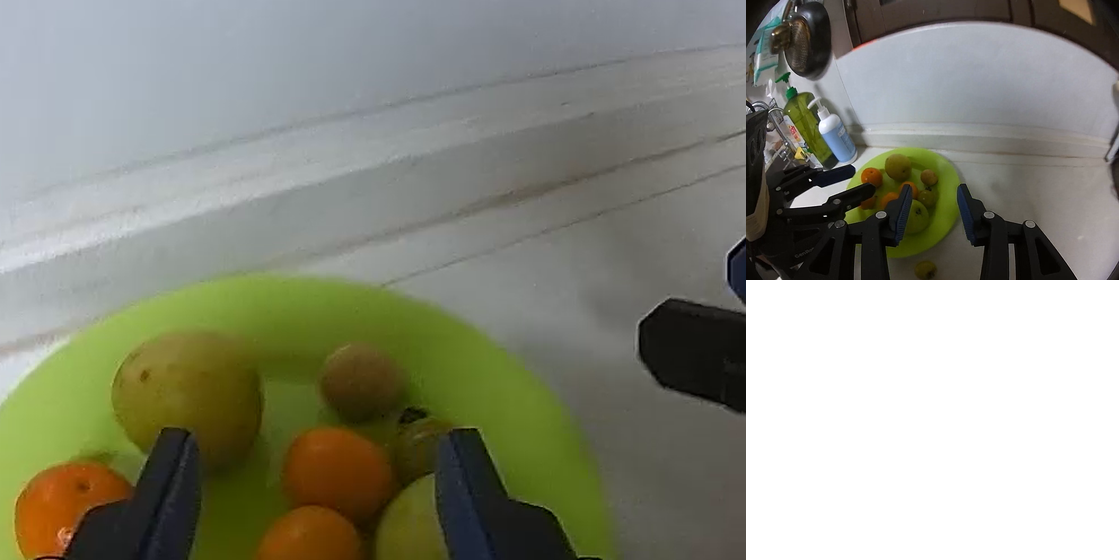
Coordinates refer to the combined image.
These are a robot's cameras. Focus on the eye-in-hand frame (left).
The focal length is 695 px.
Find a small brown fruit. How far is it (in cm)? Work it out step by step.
Location: (361, 380)
Edges: (331, 410), (394, 359)
Apparent span = sqrt((394 - 331)**2 + (410 - 359)**2) = 81 px
Real span ~ 2.9 cm
Depth = focal length * real span / apparent span = 695 * 2.9 / 81 = 24.9 cm
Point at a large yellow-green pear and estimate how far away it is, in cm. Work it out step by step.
Location: (192, 396)
Edges: (115, 373), (263, 414)
Apparent span = sqrt((263 - 115)**2 + (414 - 373)**2) = 154 px
Real span ~ 5.0 cm
Depth = focal length * real span / apparent span = 695 * 5.0 / 154 = 22.6 cm
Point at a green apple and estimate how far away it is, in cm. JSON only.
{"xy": [417, 554], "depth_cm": 17.5}
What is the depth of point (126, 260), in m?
0.287
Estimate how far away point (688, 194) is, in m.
0.366
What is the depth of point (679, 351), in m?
0.122
